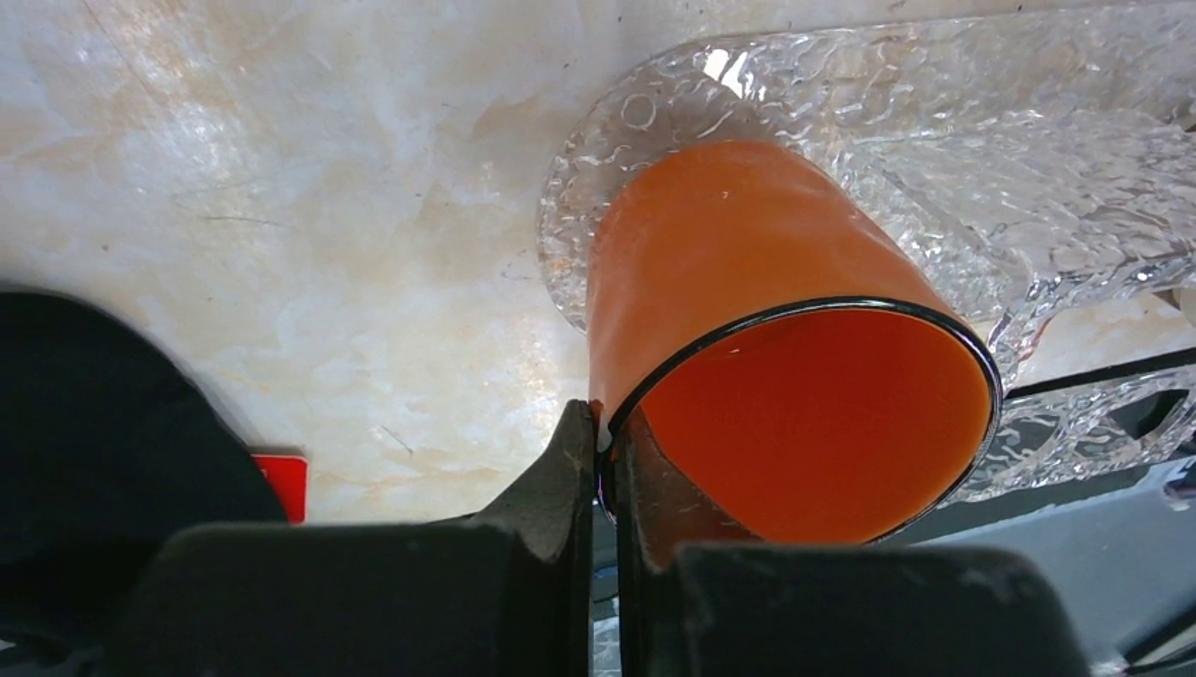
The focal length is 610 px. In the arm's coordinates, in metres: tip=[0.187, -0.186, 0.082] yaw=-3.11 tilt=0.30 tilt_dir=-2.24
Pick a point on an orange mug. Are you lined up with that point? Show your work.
Orange mug: at (803, 370)
Going straight down, the gripper lands at: (565, 268)
Error right in the image ≈ 0.063 m
Error up in the image ≈ -0.011 m
Image right, in the arm's axes = (cos(yaw), sin(yaw)) = (cos(-3.11), sin(-3.11)) = (-1.000, -0.032)
Image up, in the arm's axes = (-sin(yaw), cos(yaw)) = (0.032, -1.000)
Move = error right × image right + error up × image up = 0.063 × (-1.000, -0.032) + (-0.011) × (0.032, -1.000) = (-0.063, 0.009) m
Goal = tip + move = (0.187, -0.186) + (-0.063, 0.009) = (0.124, -0.177) m
Length of the move = √((-0.063)² + 0.009²) = 0.064 m
Lined up (within 0.02 m)? 0.064 ≥ 0.02, so no
